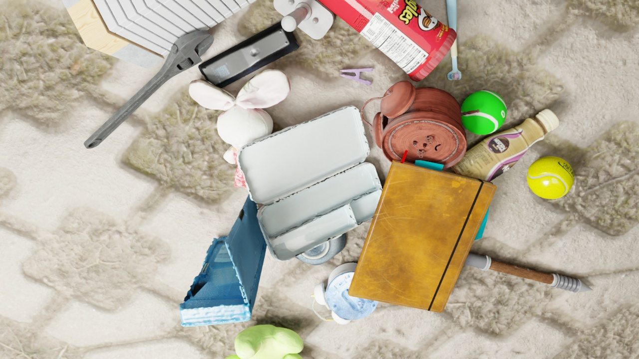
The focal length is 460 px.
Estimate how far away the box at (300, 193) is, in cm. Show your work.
Opposite edges: (257, 216), (377, 172)
Real size parallel to the image plane ~ 19.3 cm
Apparent size = sqrt((377 - 257)**2 + (216 - 172)**2) = 128 px
Depth = focal length * real size / apparent size = 460 * 19.3 / 128 = 69.4 cm
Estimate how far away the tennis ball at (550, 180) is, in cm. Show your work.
Opposite edges: (526, 177), (574, 177)
Real size parallel to the image plane ~ 7.4 cm
Apparent size = 574 - 526 = 48 px
Depth = focal length * real size / apparent size = 460 * 7.4 / 48 = 70.9 cm
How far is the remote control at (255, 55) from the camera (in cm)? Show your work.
Opposite edges: (205, 79), (293, 32)
Real size parallel to the image plane ~ 14.7 cm
Apparent size = sqrt((293 - 205)**2 + (79 - 32)**2) = 100 px
Depth = focal length * real size / apparent size = 460 * 14.7 / 100 = 67.6 cm
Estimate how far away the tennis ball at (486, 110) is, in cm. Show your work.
Opposite edges: (461, 112), (506, 112)
Real size parallel to the image plane ~ 6.8 cm
Apparent size = 506 - 461 = 45 px
Depth = focal length * real size / apparent size = 460 * 6.8 / 45 = 69.5 cm
